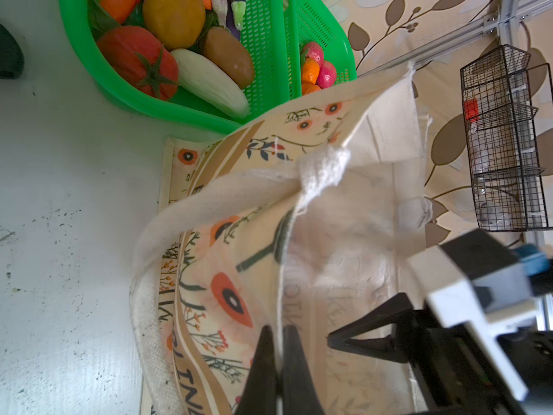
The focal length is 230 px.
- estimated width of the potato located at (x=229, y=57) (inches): 1.9
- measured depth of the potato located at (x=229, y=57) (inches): 13.1
